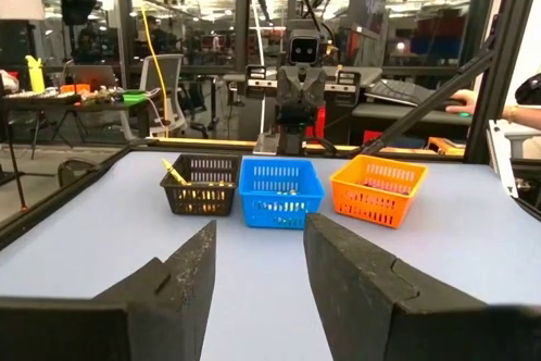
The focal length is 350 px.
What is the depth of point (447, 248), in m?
0.44
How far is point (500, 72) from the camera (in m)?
0.63
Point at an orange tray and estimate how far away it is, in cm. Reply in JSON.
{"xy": [367, 175], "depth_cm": 61.3}
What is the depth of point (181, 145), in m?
0.84
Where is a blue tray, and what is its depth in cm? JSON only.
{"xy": [286, 199], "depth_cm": 45.8}
